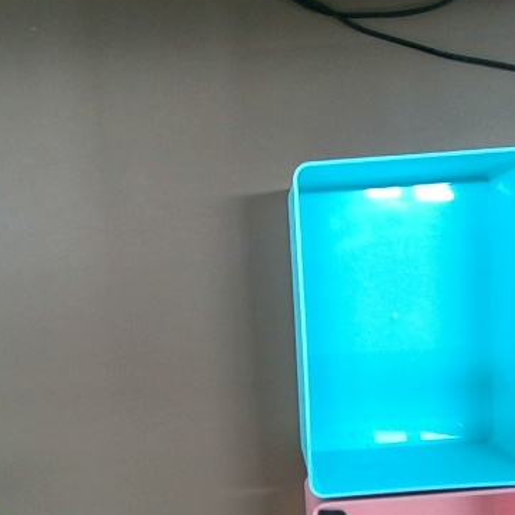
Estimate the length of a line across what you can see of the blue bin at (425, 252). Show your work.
Real size ~ 32.2 cm
Opposite edges: (421, 155), (437, 488)
Size in the image = sqrt((437 - 421)**2 + (488 - 155)**2) = 333 px
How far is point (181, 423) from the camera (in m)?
0.619
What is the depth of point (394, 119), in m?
0.585
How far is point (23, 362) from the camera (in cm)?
61.5
